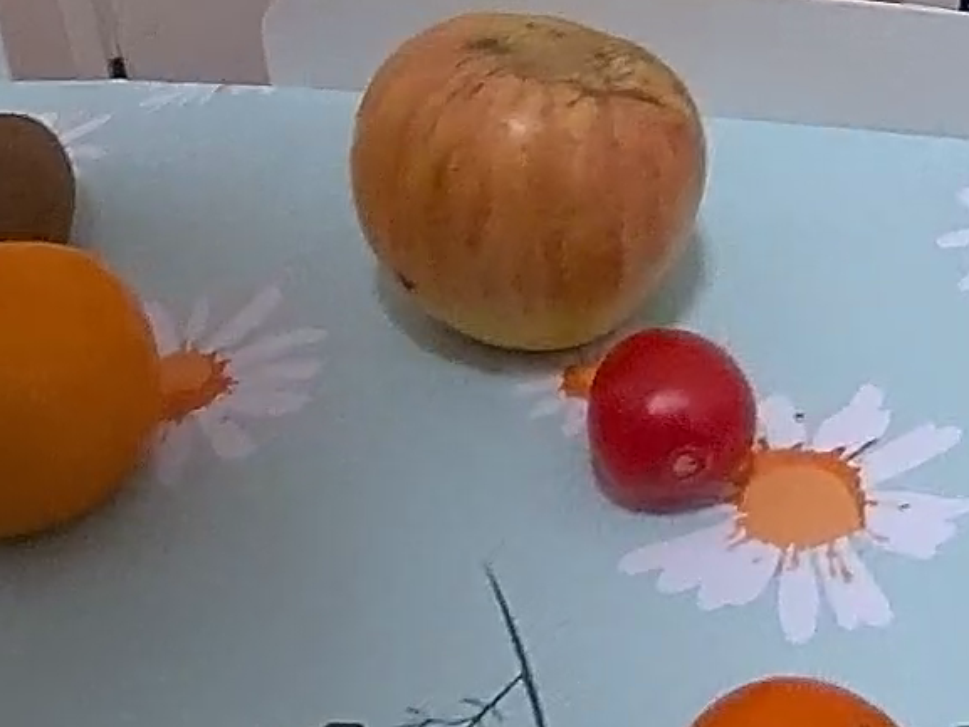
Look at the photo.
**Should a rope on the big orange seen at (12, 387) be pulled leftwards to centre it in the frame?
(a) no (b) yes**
(a)

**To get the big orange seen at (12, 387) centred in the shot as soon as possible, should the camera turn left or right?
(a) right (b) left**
(b)

